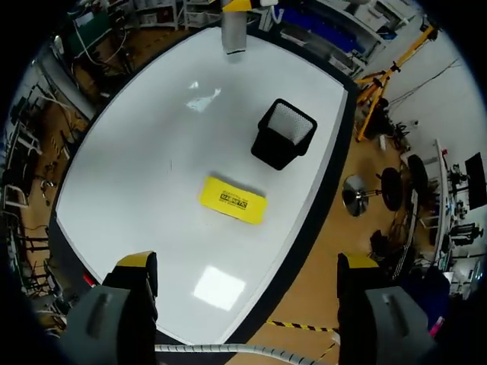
the eraser at (233, 199) estimated length:
11 cm
the eraser at (233, 199) physical width:
5 cm
